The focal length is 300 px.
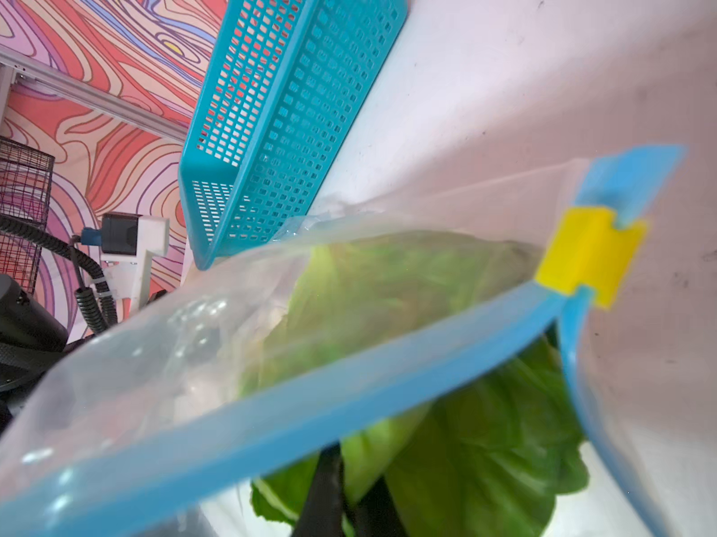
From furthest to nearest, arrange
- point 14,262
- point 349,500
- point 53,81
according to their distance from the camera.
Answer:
point 53,81
point 14,262
point 349,500

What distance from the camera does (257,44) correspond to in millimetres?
412

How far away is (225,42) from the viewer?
1.296 ft

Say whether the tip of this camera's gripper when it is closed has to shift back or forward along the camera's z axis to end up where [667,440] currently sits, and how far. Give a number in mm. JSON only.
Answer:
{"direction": "forward", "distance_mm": 46}

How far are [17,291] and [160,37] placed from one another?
1.729ft

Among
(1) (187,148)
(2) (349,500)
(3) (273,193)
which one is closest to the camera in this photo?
(2) (349,500)

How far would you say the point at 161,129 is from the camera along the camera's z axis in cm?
75.8

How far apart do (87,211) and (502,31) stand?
84.7cm

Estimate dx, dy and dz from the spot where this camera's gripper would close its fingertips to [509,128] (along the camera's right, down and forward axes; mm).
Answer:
(105, -139, 113)

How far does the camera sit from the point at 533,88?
201 millimetres

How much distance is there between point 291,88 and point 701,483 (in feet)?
1.087

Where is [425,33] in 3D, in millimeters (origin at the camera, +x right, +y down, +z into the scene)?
(61, -201, 278)

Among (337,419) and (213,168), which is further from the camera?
(213,168)

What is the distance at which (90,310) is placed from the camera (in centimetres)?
24.8

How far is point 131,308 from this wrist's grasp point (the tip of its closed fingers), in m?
0.259

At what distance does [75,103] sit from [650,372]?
1.012m

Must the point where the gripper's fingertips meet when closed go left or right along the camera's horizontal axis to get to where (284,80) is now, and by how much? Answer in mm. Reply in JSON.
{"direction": "left", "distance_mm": 58}

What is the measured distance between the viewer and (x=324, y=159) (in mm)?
333

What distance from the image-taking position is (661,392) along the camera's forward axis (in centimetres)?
14.4

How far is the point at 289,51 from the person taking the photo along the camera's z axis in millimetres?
236

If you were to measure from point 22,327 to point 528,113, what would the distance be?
0.384m

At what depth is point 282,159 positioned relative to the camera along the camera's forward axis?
29.5cm

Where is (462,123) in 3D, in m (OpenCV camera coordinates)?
(0.079, -0.104, 0.234)

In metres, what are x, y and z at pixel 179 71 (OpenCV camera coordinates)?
(-0.370, -0.378, 0.603)

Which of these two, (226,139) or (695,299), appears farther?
(226,139)

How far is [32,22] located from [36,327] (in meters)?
0.637
